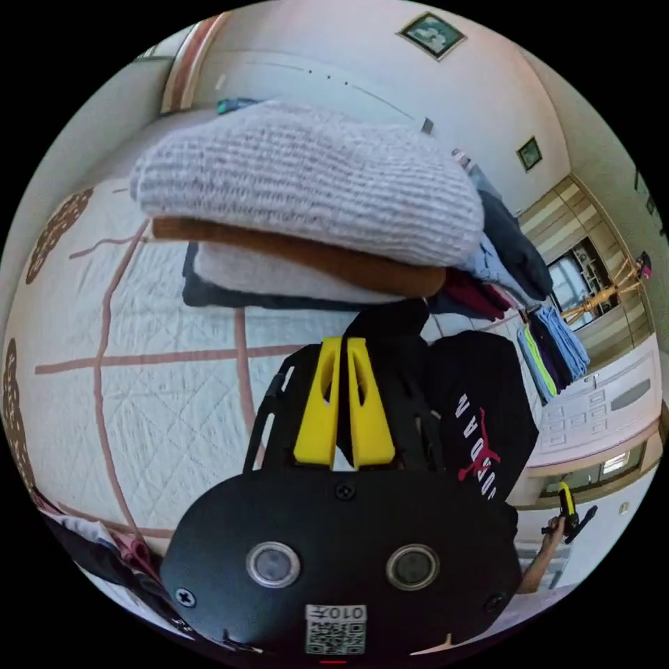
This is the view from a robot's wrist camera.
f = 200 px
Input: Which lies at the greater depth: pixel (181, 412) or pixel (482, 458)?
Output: Pixel (482, 458)
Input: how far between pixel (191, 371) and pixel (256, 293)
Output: 12.9 centimeters
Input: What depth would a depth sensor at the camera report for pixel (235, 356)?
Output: 23.5 centimeters
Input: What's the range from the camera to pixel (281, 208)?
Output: 11.0 centimeters
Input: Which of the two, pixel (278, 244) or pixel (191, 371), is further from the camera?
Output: Pixel (191, 371)
